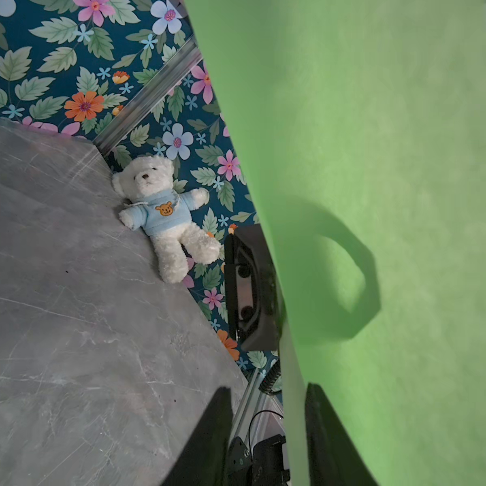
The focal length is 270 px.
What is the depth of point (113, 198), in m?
0.658
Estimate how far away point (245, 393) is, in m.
0.705
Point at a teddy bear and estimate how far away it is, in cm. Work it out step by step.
Position in the image: (157, 211)
Opposite edges: (144, 231), (204, 188)
Apparent size = √((204 - 144)² + (231 - 188)²) = 74 px
Real size ≈ 18.1 cm
Depth = focal length · real size / apparent size = 270 · 18.1 / 74 = 66.0 cm
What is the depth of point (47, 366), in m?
0.371
